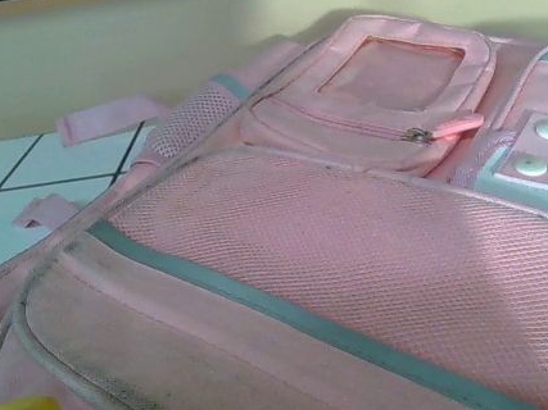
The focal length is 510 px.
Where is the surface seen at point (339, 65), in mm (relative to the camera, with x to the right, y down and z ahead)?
(43, -91, 336)

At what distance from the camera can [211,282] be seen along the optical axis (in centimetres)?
18.2

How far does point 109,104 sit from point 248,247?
32.9 centimetres

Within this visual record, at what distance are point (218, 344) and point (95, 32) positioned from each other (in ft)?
1.279

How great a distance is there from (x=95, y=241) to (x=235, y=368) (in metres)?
0.089

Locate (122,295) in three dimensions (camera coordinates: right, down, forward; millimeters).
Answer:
(-53, 32, 179)

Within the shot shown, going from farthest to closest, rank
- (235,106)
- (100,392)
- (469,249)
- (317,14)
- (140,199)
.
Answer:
(317,14)
(235,106)
(140,199)
(469,249)
(100,392)

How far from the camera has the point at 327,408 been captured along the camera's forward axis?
0.446 feet

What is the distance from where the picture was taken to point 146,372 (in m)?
0.151

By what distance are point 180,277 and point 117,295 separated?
0.074 feet

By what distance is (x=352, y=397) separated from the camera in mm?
138

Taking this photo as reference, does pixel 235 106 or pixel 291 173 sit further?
pixel 235 106

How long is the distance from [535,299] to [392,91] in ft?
0.587

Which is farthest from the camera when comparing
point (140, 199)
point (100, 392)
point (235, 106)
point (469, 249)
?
point (235, 106)

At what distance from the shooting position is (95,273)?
0.190m

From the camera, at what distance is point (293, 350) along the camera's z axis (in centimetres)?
15.3

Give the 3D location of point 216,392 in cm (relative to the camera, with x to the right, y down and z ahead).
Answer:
(-1.7, 5.4, 14.4)

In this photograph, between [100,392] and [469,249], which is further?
[469,249]

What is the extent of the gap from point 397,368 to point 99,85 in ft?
1.406

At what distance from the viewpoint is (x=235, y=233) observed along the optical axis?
206 mm

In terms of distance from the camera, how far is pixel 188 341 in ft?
0.524

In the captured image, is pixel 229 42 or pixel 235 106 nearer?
pixel 235 106

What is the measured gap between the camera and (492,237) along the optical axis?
7.20 inches
